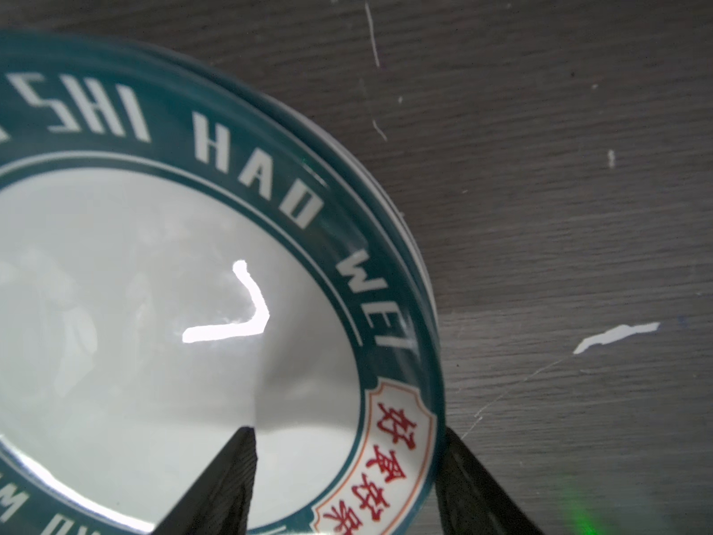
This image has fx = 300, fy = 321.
Query: The point at (598,217): how much farther than the point at (218,496)?
Result: It's 4.7 cm farther away.
Query: The point at (511,323): how much farther than the point at (67,340)?
Result: It's 4.0 cm farther away.
Query: Say which is more distant from the camera: the point at (473,355) or the point at (326,510).
Result: Looks like the point at (473,355).
Query: Let me know the depth of the point at (492,301).
Result: It's about 12.6 cm away.
Query: What is the distance between the point at (511,323) and the point at (598,217), measured point to point?
Result: Around 4.9 cm, point to point.
